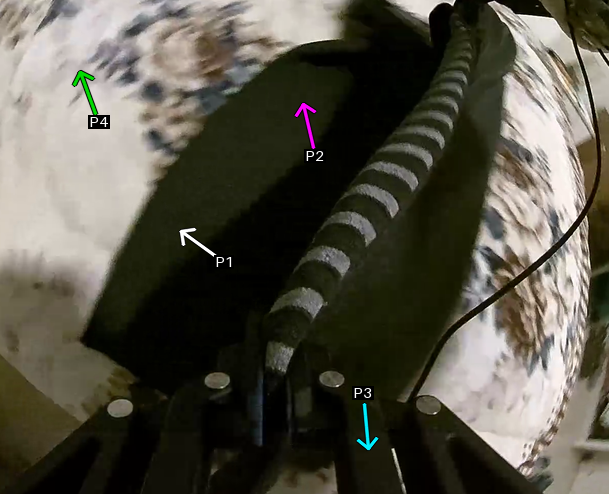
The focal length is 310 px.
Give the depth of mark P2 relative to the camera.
Maybe 10.1 inches.
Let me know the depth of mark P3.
It's roughly 2.2 inches from the lens.
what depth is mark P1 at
Depth: 7.9 inches.
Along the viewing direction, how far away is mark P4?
7.4 inches from the camera.
